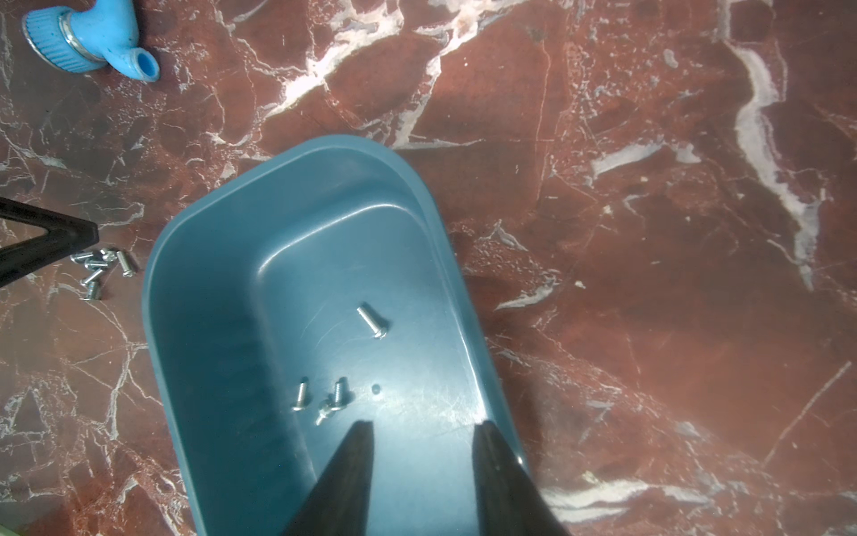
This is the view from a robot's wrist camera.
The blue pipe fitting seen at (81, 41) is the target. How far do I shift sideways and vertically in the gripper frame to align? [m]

left by 0.254 / up by 0.126

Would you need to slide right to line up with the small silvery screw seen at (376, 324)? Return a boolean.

false

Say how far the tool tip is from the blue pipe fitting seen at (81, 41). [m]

0.348

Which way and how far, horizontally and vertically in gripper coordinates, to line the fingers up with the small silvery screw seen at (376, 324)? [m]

left by 0.030 / down by 0.030

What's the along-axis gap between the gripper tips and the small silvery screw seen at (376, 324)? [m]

0.093

